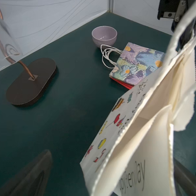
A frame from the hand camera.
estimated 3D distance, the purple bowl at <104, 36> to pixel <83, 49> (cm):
12.0
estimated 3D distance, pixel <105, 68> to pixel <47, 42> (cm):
33.9
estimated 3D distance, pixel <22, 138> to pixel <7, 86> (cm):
21.8
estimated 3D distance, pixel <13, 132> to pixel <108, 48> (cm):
43.5
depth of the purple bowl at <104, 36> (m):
0.524
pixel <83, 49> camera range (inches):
20.7
